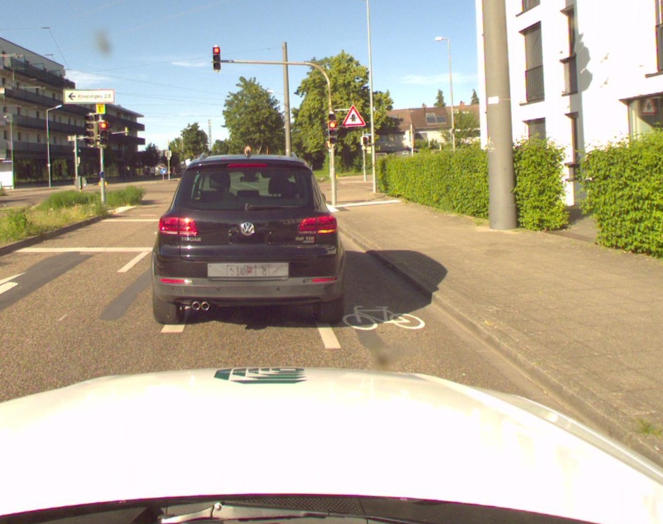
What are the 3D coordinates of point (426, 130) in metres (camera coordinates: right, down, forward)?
(12.02, -17.21, 72.57)

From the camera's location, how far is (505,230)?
11.0m

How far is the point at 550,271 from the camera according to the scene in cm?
727

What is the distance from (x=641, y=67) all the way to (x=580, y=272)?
8.09 m

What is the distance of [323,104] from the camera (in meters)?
50.7

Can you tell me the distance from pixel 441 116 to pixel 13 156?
5259cm

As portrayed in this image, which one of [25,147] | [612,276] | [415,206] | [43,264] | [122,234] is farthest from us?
[25,147]

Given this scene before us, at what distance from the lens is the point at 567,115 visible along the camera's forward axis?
15.9 metres

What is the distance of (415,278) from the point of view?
23.5 feet

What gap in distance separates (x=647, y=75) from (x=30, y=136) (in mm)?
64706

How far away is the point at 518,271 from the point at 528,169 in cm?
442

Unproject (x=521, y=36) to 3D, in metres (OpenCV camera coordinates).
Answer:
(6.01, -7.15, 17.68)

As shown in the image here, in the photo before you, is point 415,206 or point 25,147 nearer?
point 415,206

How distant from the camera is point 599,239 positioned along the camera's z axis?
9319 millimetres

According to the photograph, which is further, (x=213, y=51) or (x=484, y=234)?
(x=213, y=51)

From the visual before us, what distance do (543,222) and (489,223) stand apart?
105 cm

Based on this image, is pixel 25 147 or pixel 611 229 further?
pixel 25 147

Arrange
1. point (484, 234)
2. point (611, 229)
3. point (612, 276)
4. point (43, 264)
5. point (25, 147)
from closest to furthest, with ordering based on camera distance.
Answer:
point (612, 276), point (43, 264), point (611, 229), point (484, 234), point (25, 147)

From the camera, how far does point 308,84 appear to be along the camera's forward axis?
4860 cm

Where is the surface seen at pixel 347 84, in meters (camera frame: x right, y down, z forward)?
(1.32, -15.68, 48.03)

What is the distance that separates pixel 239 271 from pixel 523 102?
15.7 meters

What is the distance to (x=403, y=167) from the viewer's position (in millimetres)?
19273

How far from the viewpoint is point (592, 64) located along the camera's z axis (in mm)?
14376
